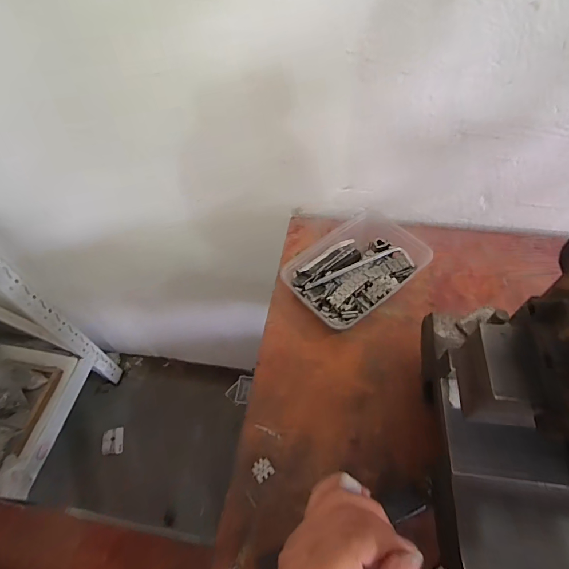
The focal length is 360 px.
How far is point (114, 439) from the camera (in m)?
1.067
